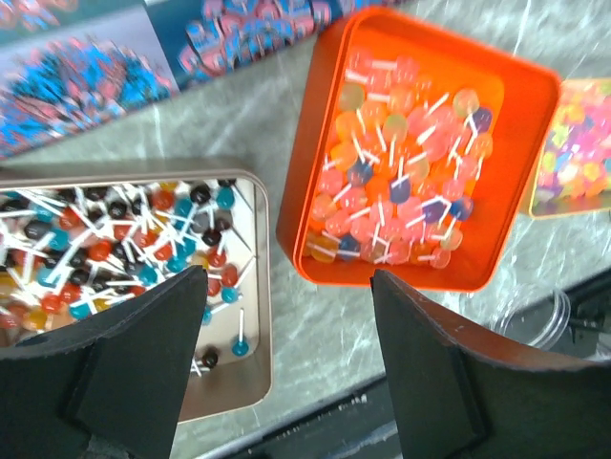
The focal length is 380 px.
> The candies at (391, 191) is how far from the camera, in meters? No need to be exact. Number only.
0.32
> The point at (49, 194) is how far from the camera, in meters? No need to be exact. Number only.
0.24
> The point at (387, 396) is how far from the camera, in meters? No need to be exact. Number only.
0.42
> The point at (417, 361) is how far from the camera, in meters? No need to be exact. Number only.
0.09
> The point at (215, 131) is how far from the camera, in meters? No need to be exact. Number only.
0.27
